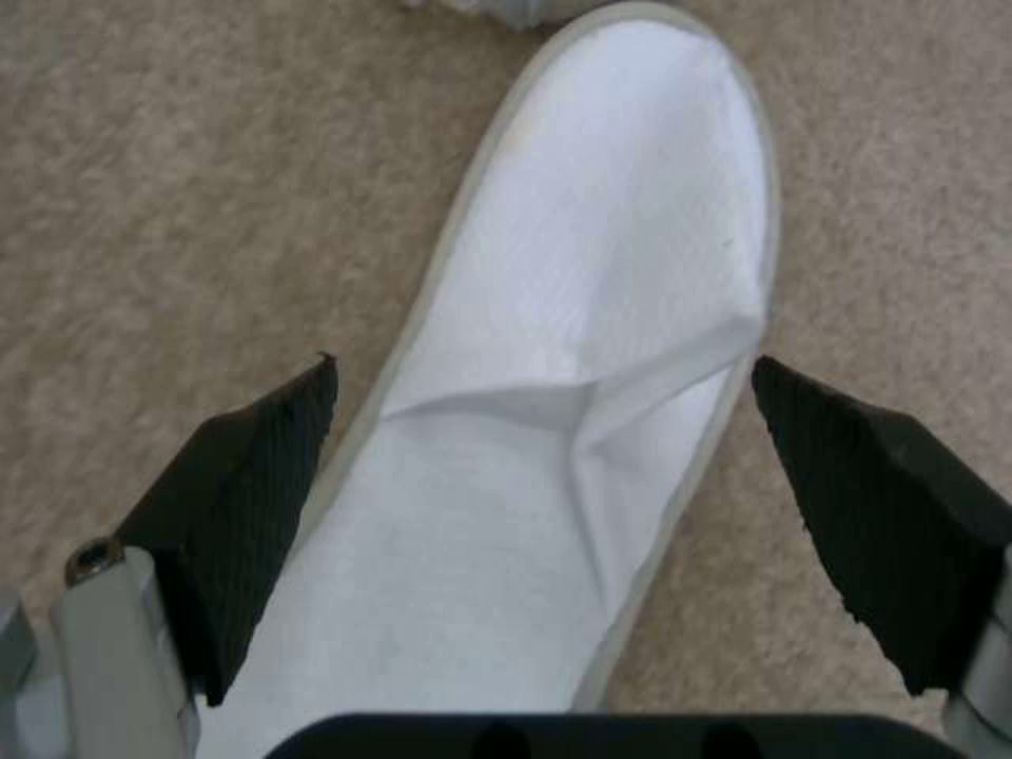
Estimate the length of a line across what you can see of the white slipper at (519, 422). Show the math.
Physical size ≈ 9.9 cm
Edge pixels: (390, 359), (684, 503)
Size in pixels = sqrt((684 - 390)^2 + (503 - 359)^2) = 327 px
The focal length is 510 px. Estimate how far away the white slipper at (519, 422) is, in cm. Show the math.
Distance = focal length * physical size / size in pixels = 510 * 9.9 / 327 = 15.4 cm
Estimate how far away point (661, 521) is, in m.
0.16
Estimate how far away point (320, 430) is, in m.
0.11
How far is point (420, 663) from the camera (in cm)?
12.7
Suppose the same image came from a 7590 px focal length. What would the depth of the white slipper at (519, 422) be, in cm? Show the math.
Distance = focal length * physical size / size in pixels = 7590 * 9.9 / 327 = 229.8 cm
